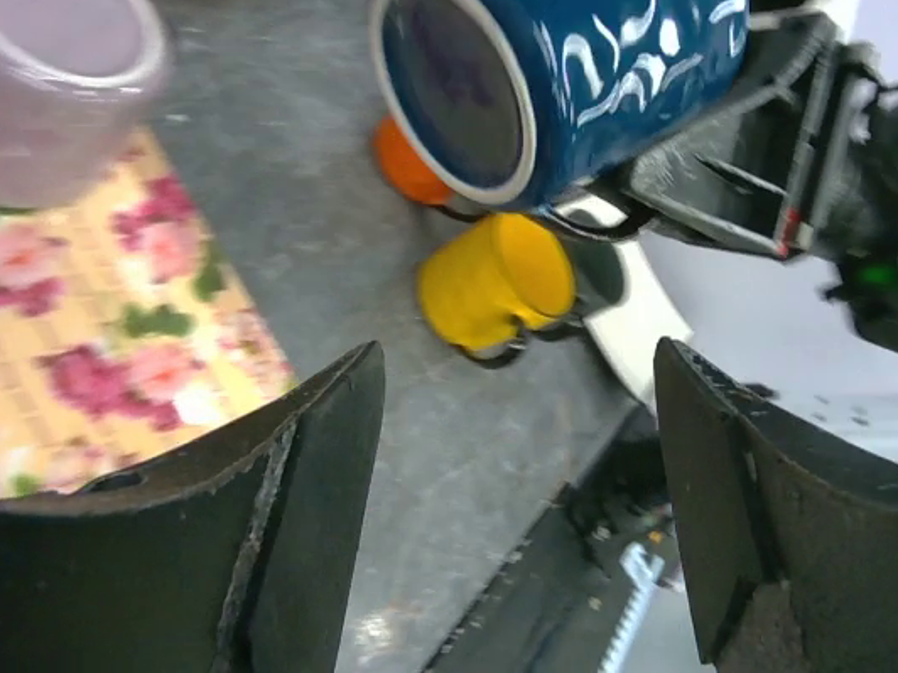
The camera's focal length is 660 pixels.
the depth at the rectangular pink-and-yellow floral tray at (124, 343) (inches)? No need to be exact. Depth: 12 inches.
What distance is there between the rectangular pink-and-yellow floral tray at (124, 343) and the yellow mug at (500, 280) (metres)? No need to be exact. Around 0.22 metres.
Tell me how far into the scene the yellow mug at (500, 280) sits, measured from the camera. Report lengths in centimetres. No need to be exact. 45 centimetres.
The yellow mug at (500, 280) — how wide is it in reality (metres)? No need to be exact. About 0.12 metres, judging by the image.
